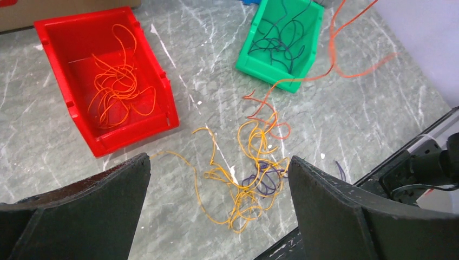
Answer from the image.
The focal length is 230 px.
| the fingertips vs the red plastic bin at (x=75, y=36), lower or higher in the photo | lower |
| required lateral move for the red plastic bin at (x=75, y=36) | left |
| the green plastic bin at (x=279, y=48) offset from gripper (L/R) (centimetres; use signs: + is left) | -10.8 |
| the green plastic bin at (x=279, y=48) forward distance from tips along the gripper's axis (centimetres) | 36.2 |
